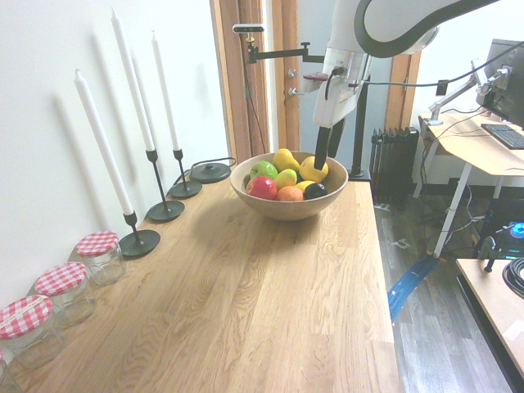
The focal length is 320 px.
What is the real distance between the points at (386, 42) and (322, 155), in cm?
24.2
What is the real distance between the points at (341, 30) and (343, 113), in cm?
14.6
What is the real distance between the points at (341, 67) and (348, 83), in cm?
3.4
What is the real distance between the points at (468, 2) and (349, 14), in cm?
19.0
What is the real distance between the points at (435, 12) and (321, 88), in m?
0.193
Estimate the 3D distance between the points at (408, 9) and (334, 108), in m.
0.177
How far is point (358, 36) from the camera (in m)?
0.480
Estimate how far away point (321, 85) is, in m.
0.557
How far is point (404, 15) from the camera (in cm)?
42.7
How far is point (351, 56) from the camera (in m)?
0.564
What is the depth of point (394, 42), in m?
0.448
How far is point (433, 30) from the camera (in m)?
0.503
